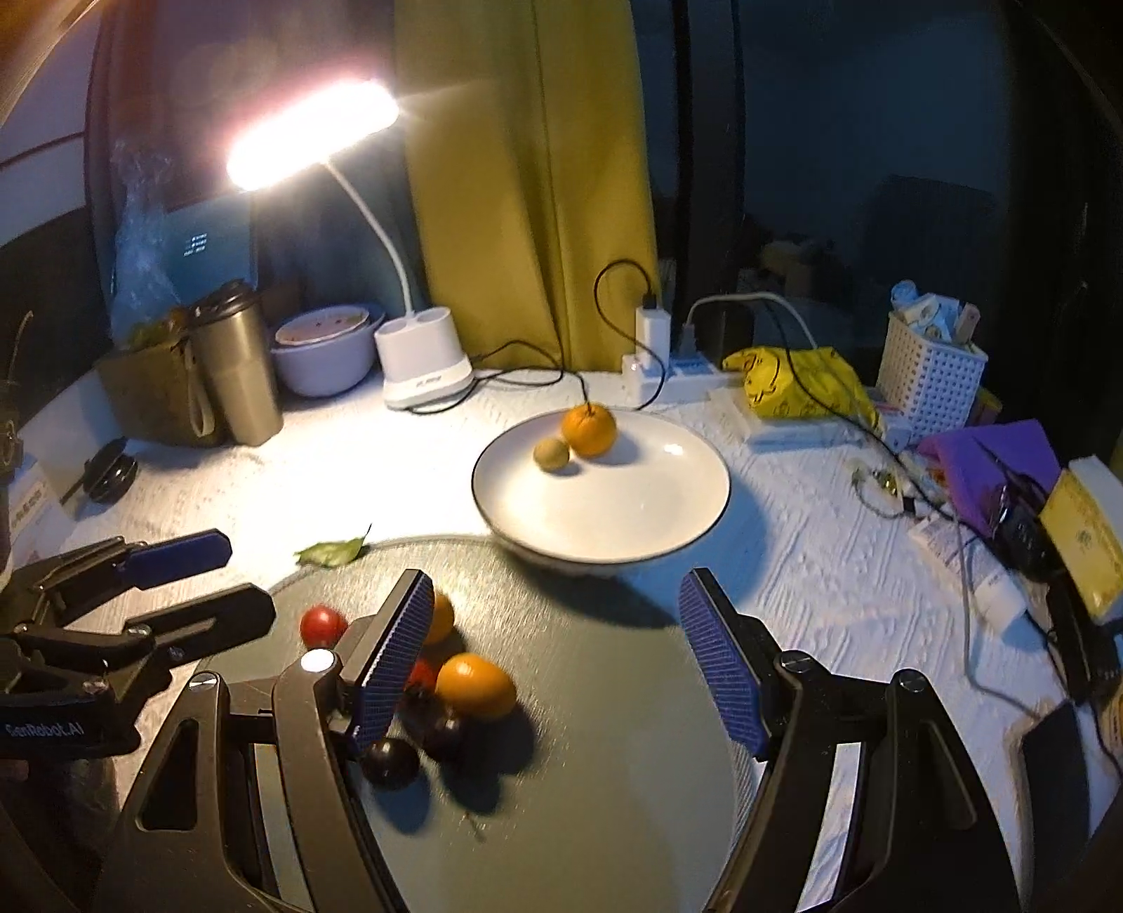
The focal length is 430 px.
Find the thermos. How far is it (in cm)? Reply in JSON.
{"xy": [236, 364], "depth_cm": 32.5}
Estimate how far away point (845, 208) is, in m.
0.391
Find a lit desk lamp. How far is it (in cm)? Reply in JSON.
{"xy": [422, 364], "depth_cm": 45.4}
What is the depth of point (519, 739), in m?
0.169
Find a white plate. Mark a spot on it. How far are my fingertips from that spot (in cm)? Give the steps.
Where the fingertips would meet: at (559, 579), depth ≈ 12.9 cm
White plate: at (653, 505), depth ≈ 29.3 cm
Ahead = object depth − fingertip depth = 29.3 − 12.9 = 16.4 cm
Right of the fingertips ≈ 6.6 cm
Down from the fingertips ≈ -0.5 cm
Total distance = √(ahead² + right² + down²) = √(16.4² + 6.6² + (-0.5)²) = 17.7 cm
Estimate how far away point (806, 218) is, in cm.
41.2
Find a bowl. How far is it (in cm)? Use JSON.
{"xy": [323, 350], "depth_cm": 39.8}
